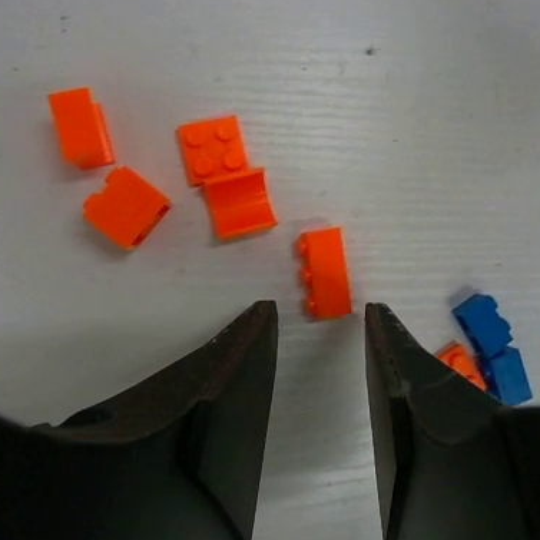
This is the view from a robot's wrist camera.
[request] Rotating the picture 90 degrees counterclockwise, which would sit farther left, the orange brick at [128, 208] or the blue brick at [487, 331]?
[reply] The orange brick
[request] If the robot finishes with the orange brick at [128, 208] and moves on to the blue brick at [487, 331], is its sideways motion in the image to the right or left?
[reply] Right
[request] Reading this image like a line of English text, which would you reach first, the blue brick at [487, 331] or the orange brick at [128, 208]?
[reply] The orange brick
